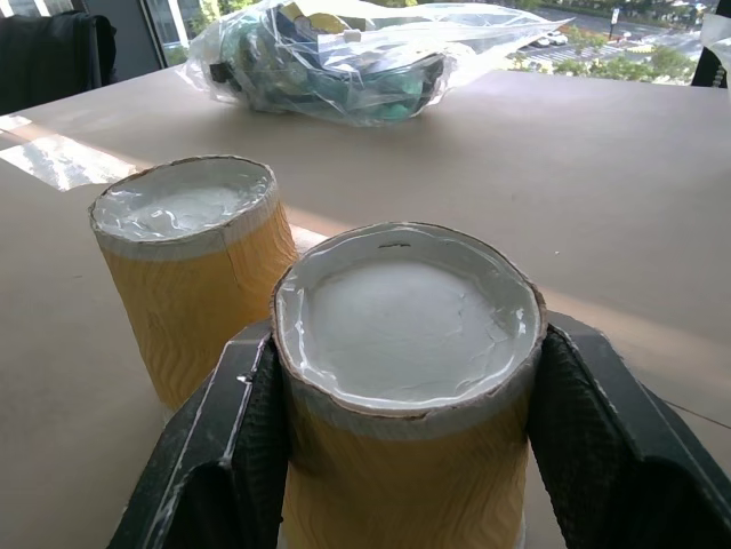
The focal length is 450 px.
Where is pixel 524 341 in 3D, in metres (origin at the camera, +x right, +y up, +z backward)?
(0.029, -0.012, -0.079)

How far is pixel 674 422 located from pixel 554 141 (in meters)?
0.336

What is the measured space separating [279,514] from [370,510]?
0.052 feet

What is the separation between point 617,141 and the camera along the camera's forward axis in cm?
34.4

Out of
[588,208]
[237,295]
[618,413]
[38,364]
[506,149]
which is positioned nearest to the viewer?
[618,413]

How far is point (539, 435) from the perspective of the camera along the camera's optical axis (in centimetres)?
8.3

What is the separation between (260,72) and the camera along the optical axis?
1.382 ft

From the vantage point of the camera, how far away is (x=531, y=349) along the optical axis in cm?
7.7

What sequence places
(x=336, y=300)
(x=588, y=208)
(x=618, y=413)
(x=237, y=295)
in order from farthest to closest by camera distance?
(x=588, y=208) → (x=237, y=295) → (x=336, y=300) → (x=618, y=413)

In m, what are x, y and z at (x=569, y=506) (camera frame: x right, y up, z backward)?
(0.034, -0.038, -0.073)

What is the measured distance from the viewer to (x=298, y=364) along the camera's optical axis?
0.077 meters

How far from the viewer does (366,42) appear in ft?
1.284

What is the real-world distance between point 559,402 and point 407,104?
0.367 metres

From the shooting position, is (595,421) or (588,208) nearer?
(595,421)

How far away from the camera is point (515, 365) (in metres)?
0.075

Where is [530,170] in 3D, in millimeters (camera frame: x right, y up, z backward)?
(119, 72, -315)

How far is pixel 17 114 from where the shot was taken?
0.530 m

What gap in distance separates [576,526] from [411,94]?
1.228 feet

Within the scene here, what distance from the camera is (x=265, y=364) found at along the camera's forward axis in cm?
7.8

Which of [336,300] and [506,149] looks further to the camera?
[506,149]

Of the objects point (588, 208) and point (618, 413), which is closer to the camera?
point (618, 413)

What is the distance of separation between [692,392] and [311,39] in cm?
39.0

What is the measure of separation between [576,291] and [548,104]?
0.907 feet
